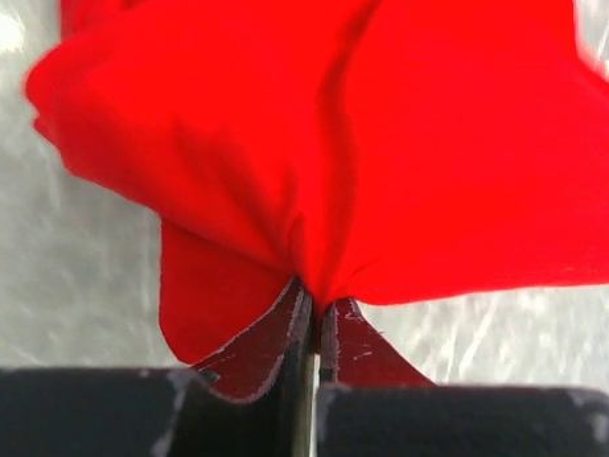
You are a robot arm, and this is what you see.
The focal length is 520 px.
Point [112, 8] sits 24.1 cm from the camera.
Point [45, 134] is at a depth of 27.0 cm.
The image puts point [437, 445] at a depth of 3.1 cm.
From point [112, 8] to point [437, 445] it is 25.8 cm.
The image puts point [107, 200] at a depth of 29.5 cm.
